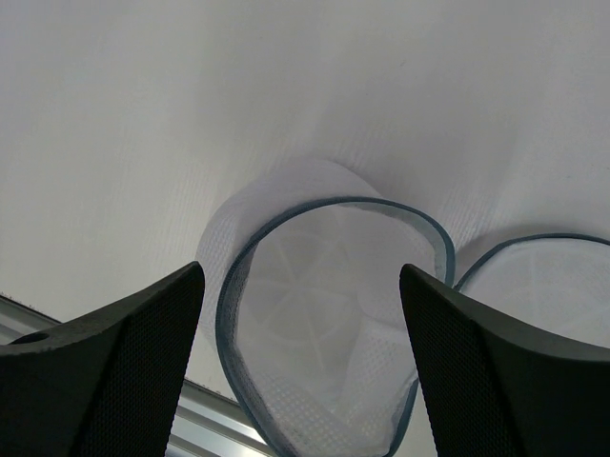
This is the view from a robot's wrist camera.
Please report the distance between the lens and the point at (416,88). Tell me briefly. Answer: Roughly 10.0 inches.
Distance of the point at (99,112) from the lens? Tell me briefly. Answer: Looks like 11.7 inches.
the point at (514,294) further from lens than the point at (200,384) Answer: No
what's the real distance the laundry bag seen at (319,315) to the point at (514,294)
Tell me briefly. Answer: Around 5.5 inches, point to point.
